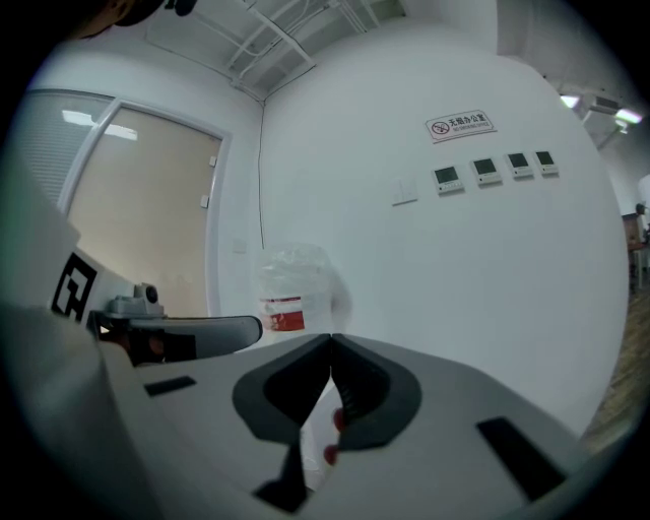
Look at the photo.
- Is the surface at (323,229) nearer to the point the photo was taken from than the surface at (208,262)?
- Yes
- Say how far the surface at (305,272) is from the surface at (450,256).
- 0.431m
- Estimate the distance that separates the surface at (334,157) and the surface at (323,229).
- 0.340m
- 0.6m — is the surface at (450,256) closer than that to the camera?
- Yes
